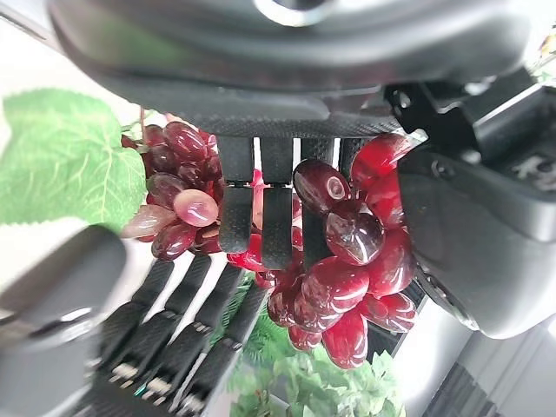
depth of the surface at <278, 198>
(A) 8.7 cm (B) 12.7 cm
B
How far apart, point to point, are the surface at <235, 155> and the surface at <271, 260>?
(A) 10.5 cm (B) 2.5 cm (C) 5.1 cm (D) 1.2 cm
C
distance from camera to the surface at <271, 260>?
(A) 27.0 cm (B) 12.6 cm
B
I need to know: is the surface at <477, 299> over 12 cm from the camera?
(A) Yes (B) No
B
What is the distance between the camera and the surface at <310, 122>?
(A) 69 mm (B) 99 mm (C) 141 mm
A
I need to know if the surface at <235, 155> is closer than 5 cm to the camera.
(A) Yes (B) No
B
